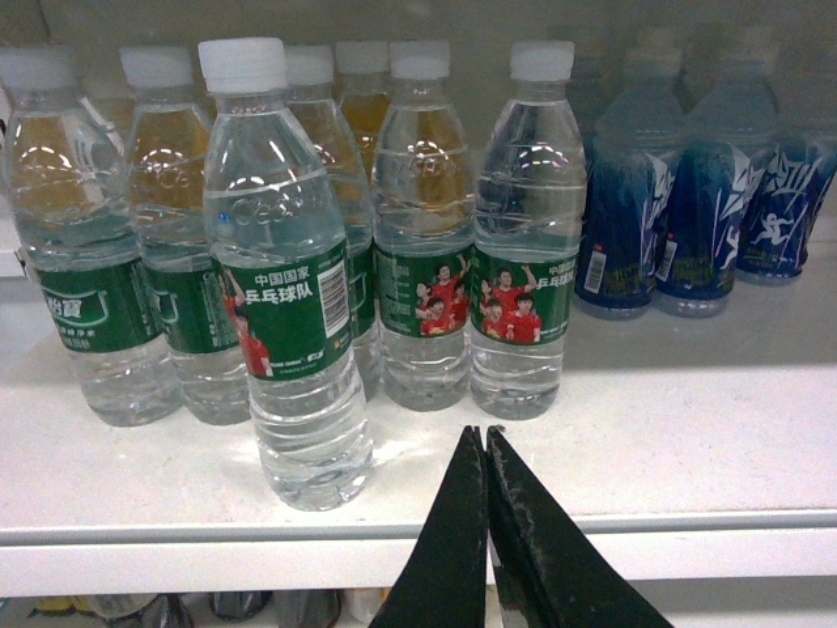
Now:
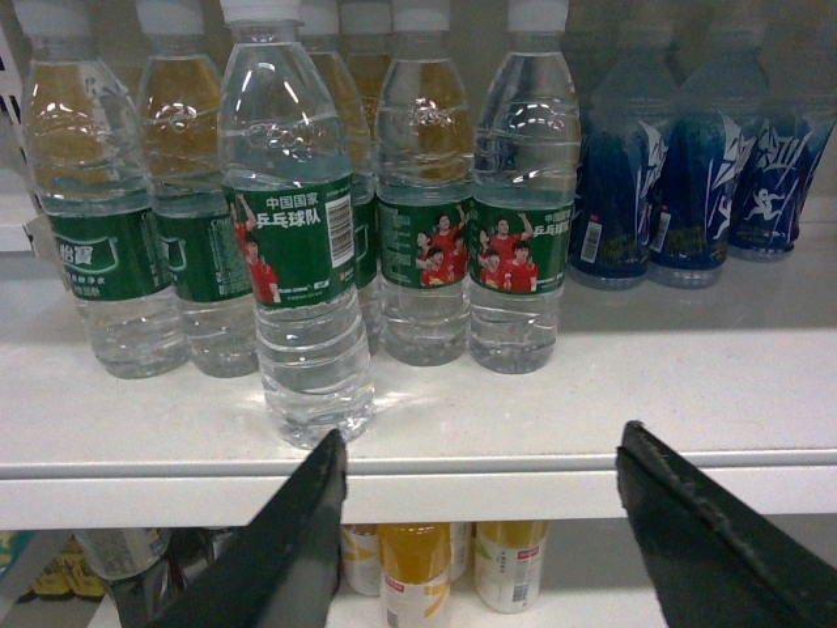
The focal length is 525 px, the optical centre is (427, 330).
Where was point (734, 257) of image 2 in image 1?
[741, 280]
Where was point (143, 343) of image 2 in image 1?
[135, 391]
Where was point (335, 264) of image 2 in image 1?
[329, 334]
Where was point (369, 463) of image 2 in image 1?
[368, 527]
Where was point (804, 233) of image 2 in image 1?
[814, 254]
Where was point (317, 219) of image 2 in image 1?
[308, 292]
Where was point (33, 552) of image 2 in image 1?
hidden
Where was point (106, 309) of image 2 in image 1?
[97, 359]
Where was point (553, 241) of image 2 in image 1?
[558, 292]
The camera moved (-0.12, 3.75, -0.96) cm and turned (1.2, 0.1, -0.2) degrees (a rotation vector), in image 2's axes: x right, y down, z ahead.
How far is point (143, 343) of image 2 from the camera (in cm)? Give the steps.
Same point in image 1: (135, 391)
Lens distortion: small
Corrected for the turn = (135, 391) rotated by (-1.2, -0.1, 0.2) degrees = (133, 401)
Shift in y = 401 - 343 = 58 px
Pixels from centre = 401 - 330 = 71 px
Depth = (focal length * move down - pixels from centre * move ahead) / shift = (525 * 3.75 - 71 * (-0.96)) / 58 = (1968.75 - (-68.16)) / 58 = 2036.91 / 58 = 35.1 cm
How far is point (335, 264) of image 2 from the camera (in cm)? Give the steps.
Same point in image 1: (329, 334)
Lens distortion: small
Corrected for the turn = (329, 334) rotated by (-1.2, -0.1, 0.2) degrees = (328, 345)
Shift in y = 345 - 264 = 81 px
Pixels from centre = 345 - 330 = 15 px
Depth = (focal length * move down - pixels from centre * move ahead) / shift = (525 * 3.75 - 15 * (-0.96)) / 81 = (1968.75 - (-14.4)) / 81 = 1983.15 / 81 = 24.5 cm
